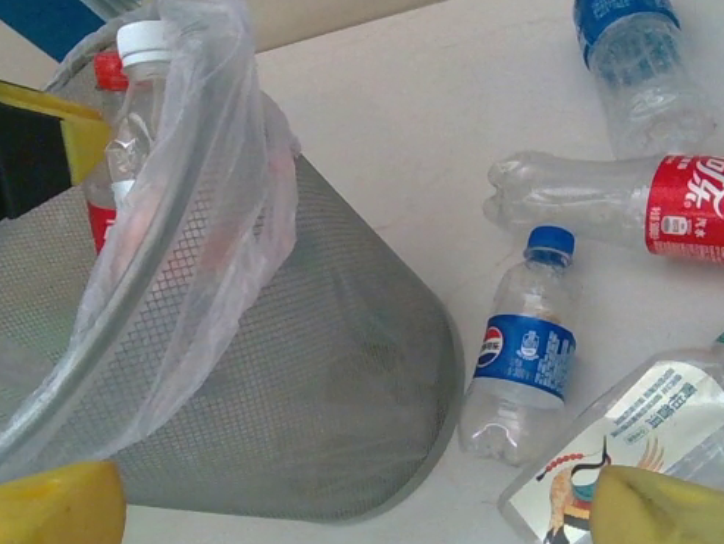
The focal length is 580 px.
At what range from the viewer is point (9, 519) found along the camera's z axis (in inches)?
2.75

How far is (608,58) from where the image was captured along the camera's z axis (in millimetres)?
420

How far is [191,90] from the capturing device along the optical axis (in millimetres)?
223

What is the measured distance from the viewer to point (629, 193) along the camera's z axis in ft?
1.152

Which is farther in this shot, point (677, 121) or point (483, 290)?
point (483, 290)

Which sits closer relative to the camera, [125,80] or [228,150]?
[228,150]

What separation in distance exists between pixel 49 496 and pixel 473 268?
1.330 feet

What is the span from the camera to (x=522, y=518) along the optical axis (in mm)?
291

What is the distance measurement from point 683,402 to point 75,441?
27.7cm

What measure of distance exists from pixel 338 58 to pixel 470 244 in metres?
0.358

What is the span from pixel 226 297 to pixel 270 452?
10.8 centimetres

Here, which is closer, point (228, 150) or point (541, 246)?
point (228, 150)

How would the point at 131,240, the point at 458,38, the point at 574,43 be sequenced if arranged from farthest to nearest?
the point at 458,38 → the point at 574,43 → the point at 131,240

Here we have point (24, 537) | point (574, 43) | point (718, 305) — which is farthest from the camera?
point (574, 43)

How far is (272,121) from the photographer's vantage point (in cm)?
25.8

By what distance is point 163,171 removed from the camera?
0.708 feet

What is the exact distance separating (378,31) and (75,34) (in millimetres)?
455

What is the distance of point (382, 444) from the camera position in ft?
1.193

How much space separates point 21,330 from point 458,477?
12.05 inches

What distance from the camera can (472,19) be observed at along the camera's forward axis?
0.597 metres

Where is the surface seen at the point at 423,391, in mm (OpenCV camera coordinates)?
(41, 80, 383)

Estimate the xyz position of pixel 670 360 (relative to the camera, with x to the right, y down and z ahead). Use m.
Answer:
(0.160, 0.046, 0.301)

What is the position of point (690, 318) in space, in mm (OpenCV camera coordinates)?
(199, 28, 351)
